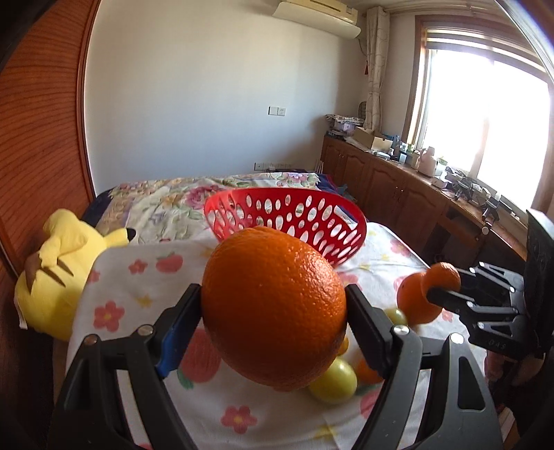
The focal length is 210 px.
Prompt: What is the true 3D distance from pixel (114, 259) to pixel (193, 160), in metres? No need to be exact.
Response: About 1.80 metres

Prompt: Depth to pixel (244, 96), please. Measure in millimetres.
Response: About 1679 millimetres

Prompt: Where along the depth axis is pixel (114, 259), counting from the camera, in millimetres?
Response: About 303 millimetres

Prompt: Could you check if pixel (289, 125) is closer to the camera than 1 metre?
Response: No

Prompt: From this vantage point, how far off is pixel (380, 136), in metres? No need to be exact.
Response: About 1.65 metres

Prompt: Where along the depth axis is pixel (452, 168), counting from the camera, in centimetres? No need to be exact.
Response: About 124 centimetres

